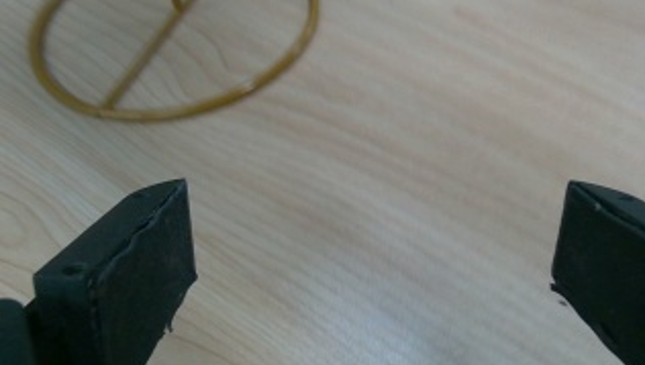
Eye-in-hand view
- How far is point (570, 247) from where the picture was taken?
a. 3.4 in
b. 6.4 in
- a. 3.4 in
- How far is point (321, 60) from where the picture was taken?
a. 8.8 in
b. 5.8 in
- a. 8.8 in
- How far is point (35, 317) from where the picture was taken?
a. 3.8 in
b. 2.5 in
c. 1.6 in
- b. 2.5 in
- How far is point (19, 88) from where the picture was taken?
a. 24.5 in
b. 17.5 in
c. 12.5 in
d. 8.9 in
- d. 8.9 in
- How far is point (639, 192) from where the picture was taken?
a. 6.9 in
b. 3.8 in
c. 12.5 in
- a. 6.9 in
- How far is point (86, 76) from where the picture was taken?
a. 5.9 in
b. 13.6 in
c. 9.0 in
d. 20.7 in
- c. 9.0 in
